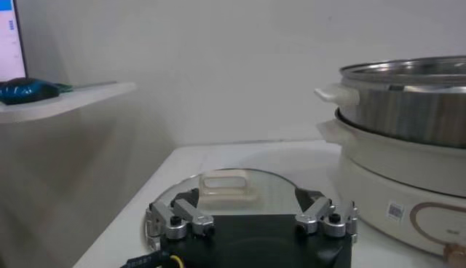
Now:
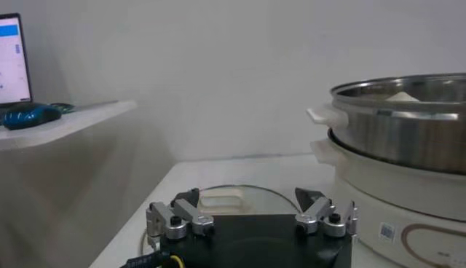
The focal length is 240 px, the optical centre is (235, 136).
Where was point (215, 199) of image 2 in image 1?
[219, 180]
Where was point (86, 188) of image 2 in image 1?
[84, 172]
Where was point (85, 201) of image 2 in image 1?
[84, 185]
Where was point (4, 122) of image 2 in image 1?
[0, 96]
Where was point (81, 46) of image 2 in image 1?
[78, 24]
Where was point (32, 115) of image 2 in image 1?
[29, 90]
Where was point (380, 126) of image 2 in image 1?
[392, 102]
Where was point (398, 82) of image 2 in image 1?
[408, 65]
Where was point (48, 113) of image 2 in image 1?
[46, 89]
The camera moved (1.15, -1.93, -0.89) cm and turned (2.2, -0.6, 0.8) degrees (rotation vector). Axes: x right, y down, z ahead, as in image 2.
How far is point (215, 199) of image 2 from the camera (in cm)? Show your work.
In image 1: (219, 180)
Lens distortion: small
Without the rotation = (219, 180) rotated by (-2.2, 0.6, -0.8) degrees = (222, 190)
Shift in y = 190 - 199 = -9 px, too small to triangulate
Estimated depth ≈ 42.0 cm
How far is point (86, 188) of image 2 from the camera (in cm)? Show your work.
In image 1: (84, 172)
Lens distortion: small
Without the rotation = (84, 172) rotated by (-2.2, 0.6, -0.8) degrees = (87, 183)
Shift in y = 183 - 188 = -5 px, too small to triangulate
Estimated depth ≈ 81.5 cm
